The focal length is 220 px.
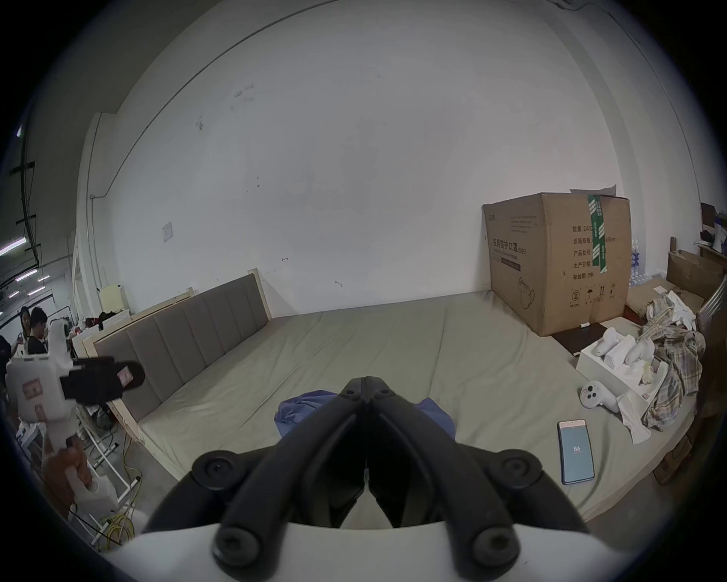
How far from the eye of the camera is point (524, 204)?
59.2 centimetres

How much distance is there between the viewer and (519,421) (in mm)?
334

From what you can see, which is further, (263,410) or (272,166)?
(272,166)

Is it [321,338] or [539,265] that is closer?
[539,265]

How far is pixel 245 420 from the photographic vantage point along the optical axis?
506mm

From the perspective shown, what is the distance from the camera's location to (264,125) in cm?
109.8

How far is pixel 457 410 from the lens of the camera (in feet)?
1.416

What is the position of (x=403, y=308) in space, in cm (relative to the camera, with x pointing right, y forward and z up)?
(22.1, 115.5, -9.2)

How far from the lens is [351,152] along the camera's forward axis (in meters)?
1.076

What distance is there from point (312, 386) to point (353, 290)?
758mm

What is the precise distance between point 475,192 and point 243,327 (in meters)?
1.580

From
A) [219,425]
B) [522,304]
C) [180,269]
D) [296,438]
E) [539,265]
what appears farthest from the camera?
[180,269]

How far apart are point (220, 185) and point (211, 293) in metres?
0.913

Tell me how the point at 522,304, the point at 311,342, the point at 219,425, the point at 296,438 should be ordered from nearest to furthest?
the point at 296,438 → the point at 219,425 → the point at 522,304 → the point at 311,342

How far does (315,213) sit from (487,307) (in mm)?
1082

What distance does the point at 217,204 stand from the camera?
1329 millimetres

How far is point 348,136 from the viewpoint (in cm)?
104.8

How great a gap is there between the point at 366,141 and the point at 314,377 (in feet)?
4.001

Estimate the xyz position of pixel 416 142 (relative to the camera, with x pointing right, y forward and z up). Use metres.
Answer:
(0.296, 0.994, 0.830)

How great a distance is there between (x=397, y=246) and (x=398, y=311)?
0.369m

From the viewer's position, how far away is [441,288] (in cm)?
121.2

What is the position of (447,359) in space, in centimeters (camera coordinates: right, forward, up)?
(27.0, 63.1, -21.9)
